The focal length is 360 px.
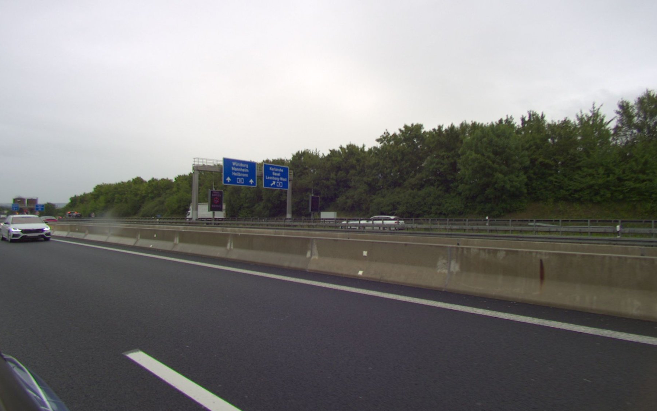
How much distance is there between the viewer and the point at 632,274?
198 inches

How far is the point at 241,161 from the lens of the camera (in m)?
49.8

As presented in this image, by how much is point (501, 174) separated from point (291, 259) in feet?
120

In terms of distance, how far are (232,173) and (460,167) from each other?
29.1m

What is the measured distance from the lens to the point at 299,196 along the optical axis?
6071cm

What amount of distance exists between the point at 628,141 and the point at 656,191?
5.35 meters

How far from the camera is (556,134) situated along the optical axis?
40.1 meters

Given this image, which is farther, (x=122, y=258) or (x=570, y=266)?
(x=122, y=258)

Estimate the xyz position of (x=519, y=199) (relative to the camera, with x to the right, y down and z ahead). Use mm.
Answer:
(21216, -632, 40518)

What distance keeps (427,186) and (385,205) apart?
5.96m

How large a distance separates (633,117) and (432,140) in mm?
21167

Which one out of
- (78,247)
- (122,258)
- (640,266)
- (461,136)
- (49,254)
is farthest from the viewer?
(461,136)

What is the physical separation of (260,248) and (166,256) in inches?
167

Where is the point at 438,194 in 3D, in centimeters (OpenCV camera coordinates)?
(1362, -131, 4484)

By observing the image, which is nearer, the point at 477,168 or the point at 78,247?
the point at 78,247

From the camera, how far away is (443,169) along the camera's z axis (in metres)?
45.8

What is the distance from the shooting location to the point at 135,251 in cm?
1424

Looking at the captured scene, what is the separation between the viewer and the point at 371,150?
55461 mm

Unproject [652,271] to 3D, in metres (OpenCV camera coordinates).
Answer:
(4.30, 0.85, 4.86)

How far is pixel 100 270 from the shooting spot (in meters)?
9.56

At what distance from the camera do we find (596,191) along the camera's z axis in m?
36.4

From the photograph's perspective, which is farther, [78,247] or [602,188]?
[602,188]

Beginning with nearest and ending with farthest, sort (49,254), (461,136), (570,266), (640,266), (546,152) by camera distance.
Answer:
(640,266) < (570,266) < (49,254) < (546,152) < (461,136)
